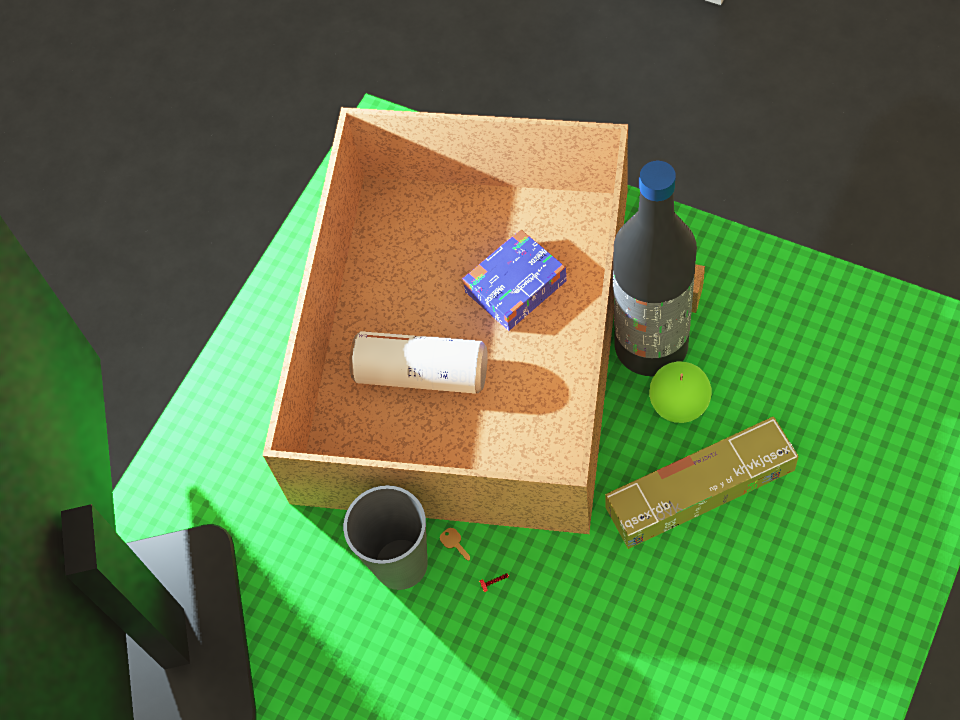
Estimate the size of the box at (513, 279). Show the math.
Real size ≈ 9.0 cm
Opposite edges: (482, 307), (546, 251)
Apparent size = √((546 − 482)² + (307 − 251)²) = 85 px
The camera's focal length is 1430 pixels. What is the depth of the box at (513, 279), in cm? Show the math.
Distance = focal length × real size ÷ apparent size = 1430 × 9.0 ÷ 85 = 151.4 cm
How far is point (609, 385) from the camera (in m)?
1.453
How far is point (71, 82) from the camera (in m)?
2.804
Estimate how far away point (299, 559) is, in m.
1.395
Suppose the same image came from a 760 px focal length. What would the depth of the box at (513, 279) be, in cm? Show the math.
Distance = focal length × real size ÷ apparent size = 760 × 9.0 ÷ 85 = 80.5 cm
